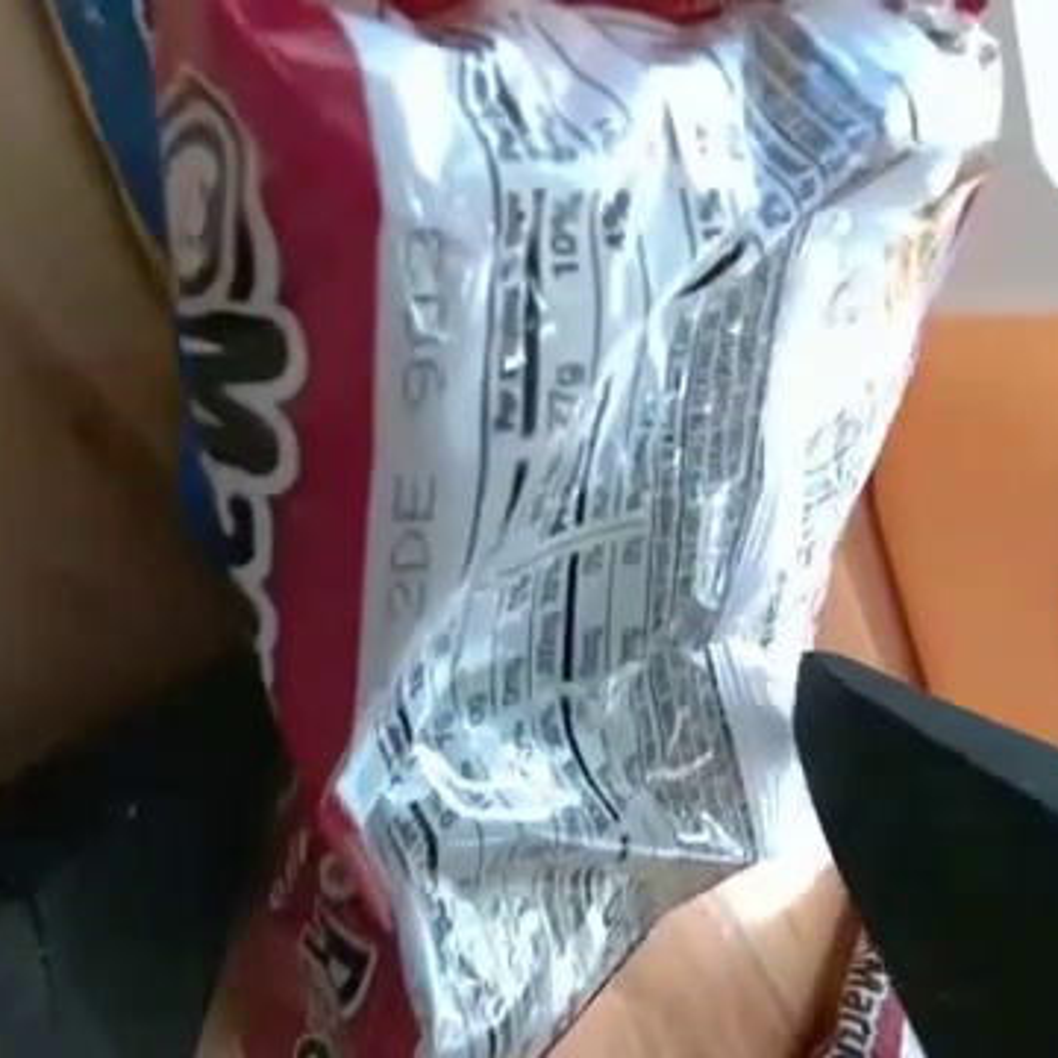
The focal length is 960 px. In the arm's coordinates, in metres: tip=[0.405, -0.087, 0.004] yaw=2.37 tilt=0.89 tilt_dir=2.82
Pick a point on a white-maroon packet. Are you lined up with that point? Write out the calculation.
White-maroon packet: at (615, 504)
Spot straight below the gripper: (547, 692)
Gap right in the picture ≈ -0.020 m, ignoring height (the point only appears right of the landing spot because of the viewpoint)
Gap up in the picture ≈ 0.021 m
Picture right, in the arm's axes = (cos(yaw), sin(yaw)) = (cos(2.37), sin(2.37)) = (-0.717, 0.697)
Picture up, in the arm's axes = (-sin(yaw), cos(yaw)) = (-0.697, -0.717)
Move = gap right * picture right + gap up * picture up = -0.020 * (-0.717, 0.697) + 0.021 * (-0.697, -0.717) = (0.000, -0.029) m
Goal = tip + move = (0.405, -0.087) + (0.000, -0.029) = (0.405, -0.116) m
Length of the move = sqrt(0.000^2 + (-0.029)^2) = 0.029 m
Lined up (within 0.02 m)? 0.029 >= 0.02, so no
